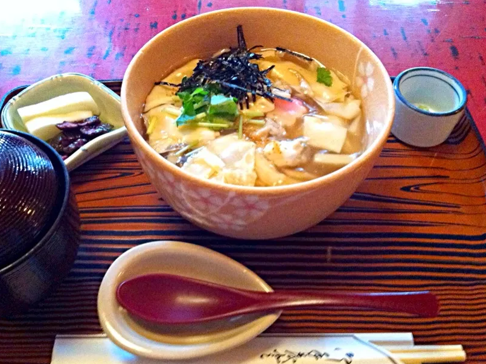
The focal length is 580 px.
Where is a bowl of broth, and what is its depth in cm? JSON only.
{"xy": [257, 118], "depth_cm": 36.9}
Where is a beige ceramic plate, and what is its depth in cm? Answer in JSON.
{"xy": [179, 334], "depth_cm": 31.3}
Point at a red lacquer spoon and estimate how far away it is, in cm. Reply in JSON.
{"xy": [240, 302], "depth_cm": 31.0}
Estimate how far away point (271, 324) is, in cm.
31.0
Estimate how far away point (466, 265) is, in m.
0.34
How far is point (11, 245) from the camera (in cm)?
29.5
